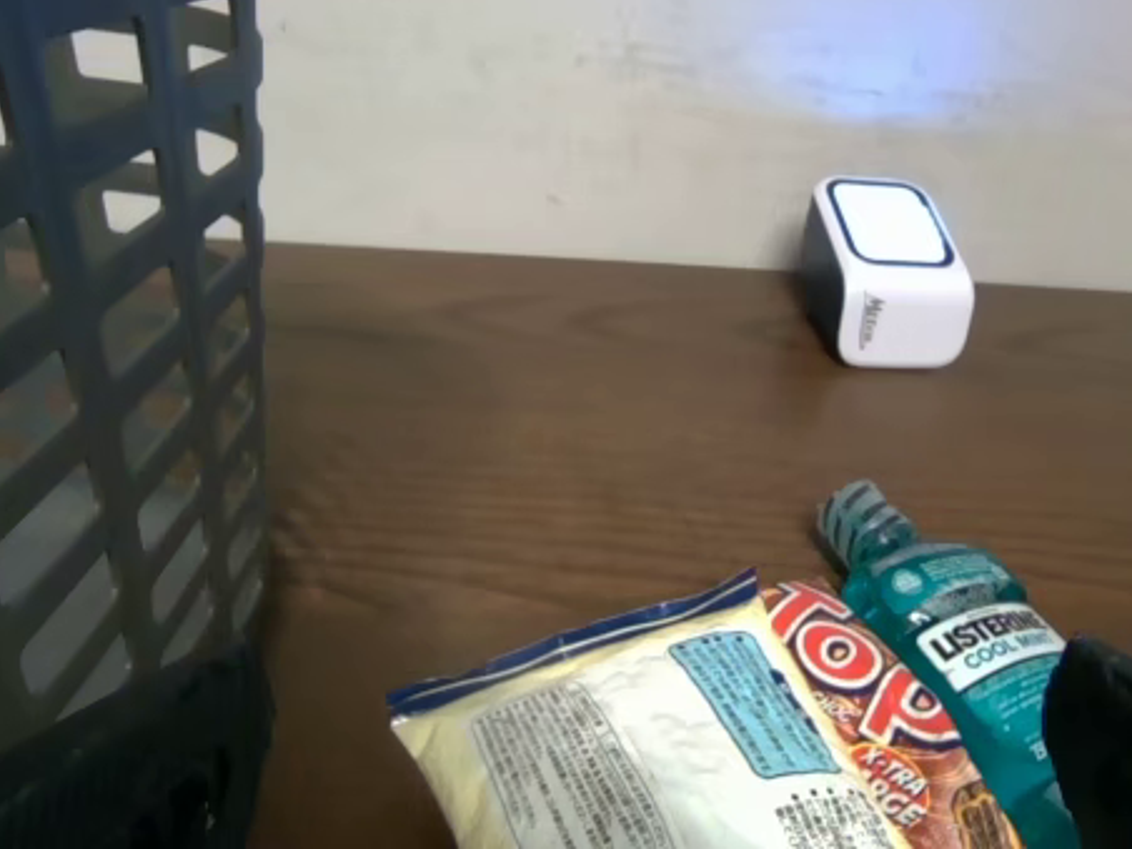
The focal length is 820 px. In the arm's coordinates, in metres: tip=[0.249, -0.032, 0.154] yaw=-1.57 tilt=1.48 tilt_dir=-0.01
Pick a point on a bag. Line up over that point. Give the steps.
Bag: at (669, 737)
Spot straight below the gripper: below the picture
Error right in the picture ≈ 0.020 m
Error up in the picture ≈ 0.080 m
Picture right, in the arm's axes = (cos(yaw), sin(yaw)) = (cos(-1.57), sin(-1.57)) = (0.001, -1.000)
Picture up, in the arm's axes = (-sin(yaw), cos(yaw)) = (1.000, 0.001)
Move = error right × picture right + error up × picture up = 0.020 × (0.001, -1.000) + 0.080 × (1.000, 0.001) = (0.080, -0.020) m
New position = tip + move = (0.249, -0.032) + (0.080, -0.020) = (0.329, -0.052) m
Length of the move = √(0.080² + (-0.020)²) = 0.082 m
Lined up to begin with (within 0.02 m)? 0.082 ≥ 0.02, so no
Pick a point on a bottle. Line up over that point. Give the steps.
Bottle: at (947, 649)
Spot straight below the gripper: below the picture
Error right in the picture ≈ 0.118 m
Error up in the picture ≈ 0.130 m
Picture right, in the arm's axes = (cos(yaw), sin(yaw)) = (cos(-1.57), sin(-1.57)) = (0.001, -1.000)
Picture up, in the arm's axes = (-sin(yaw), cos(yaw)) = (1.000, 0.001)
Move = error right × picture right + error up × picture up = 0.118 × (0.001, -1.000) + 0.130 × (1.000, 0.001) = (0.130, -0.118) m
New position = tip + move = (0.249, -0.032) + (0.130, -0.118) = (0.379, -0.150) m
Length of the move = √(0.130² + (-0.118)²) = 0.176 m
Lined up to begin with (within 0.02 m)? 0.176 ≥ 0.02, so no
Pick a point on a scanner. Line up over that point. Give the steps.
Scanner: at (885, 271)
Spot straight below the gripper: below the picture
Error right in the picture ≈ 0.148 m
Error up in the picture ≈ 0.390 m
Picture right, in the arm's axes = (cos(yaw), sin(yaw)) = (cos(-1.57), sin(-1.57)) = (0.001, -1.000)
Picture up, in the arm's axes = (-sin(yaw), cos(yaw)) = (1.000, 0.001)
Move = error right × picture right + error up × picture up = 0.148 × (0.001, -1.000) + 0.390 × (1.000, 0.001) = (0.390, -0.148) m
New position = tip + move = (0.249, -0.032) + (0.390, -0.148) = (0.639, -0.180) m
Length of the move = √(0.390² + (-0.148)²) = 0.417 m
Lined up to begin with (within 0.02 m)? 0.417 ≥ 0.02, so no
